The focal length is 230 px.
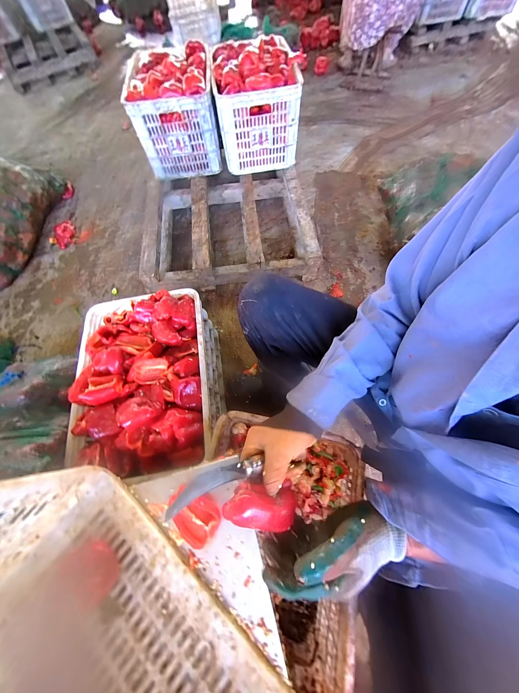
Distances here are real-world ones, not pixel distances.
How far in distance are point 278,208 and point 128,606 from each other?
1.458 m

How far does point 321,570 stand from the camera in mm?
248

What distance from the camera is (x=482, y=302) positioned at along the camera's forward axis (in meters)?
0.207

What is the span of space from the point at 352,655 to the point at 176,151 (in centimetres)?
162.1

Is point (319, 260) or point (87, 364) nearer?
point (87, 364)

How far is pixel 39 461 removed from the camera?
1.510 feet

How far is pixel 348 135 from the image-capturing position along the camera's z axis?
1.464m

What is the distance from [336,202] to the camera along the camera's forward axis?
48.23 inches

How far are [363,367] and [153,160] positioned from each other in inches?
50.31

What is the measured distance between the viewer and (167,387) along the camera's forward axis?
0.608m

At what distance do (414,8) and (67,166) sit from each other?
245.0cm

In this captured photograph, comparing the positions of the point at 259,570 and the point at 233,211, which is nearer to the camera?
the point at 259,570

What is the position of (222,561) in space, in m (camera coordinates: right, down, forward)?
(-0.061, 0.351, 0.368)

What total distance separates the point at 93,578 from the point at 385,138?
87.52 inches

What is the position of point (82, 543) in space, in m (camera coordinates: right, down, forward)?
(-0.294, 0.327, 0.374)

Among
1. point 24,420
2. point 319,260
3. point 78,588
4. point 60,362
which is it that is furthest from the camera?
point 319,260

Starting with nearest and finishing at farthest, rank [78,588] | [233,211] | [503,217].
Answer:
[503,217] < [78,588] < [233,211]

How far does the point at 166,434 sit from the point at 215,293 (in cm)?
67.9

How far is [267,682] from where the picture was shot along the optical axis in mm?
301

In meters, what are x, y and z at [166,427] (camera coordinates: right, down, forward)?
(-0.206, 0.180, 0.501)

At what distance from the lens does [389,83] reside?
165.4 cm

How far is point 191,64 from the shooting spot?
3.038ft

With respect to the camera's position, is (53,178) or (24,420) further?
(53,178)
